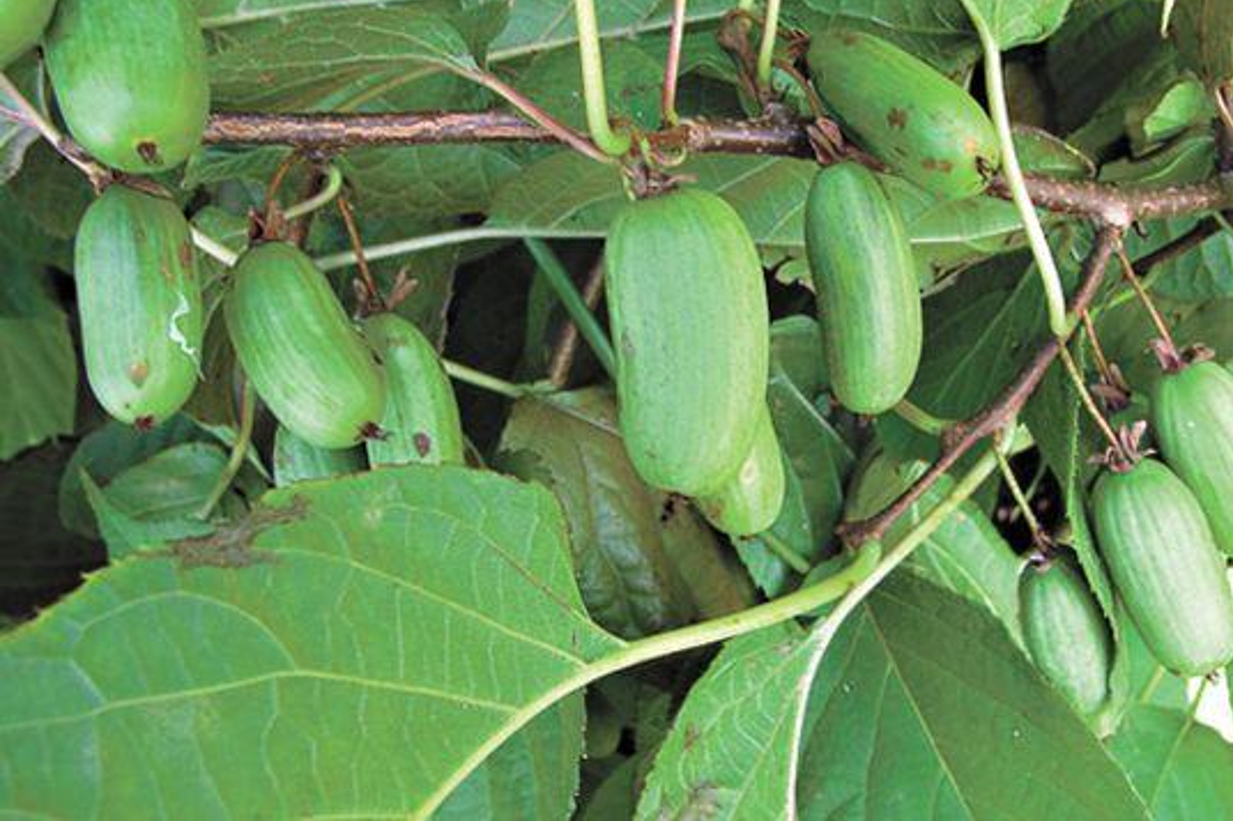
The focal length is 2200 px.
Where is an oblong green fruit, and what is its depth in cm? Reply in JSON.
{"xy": [686, 339], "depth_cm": 24.7}
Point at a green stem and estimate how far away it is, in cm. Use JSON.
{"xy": [447, 242], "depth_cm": 33.3}
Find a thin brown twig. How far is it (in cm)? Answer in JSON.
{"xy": [997, 405], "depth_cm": 29.9}
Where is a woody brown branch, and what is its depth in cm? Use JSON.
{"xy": [691, 141], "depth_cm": 26.7}
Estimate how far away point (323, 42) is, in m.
0.268
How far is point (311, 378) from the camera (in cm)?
27.0
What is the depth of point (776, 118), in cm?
27.3
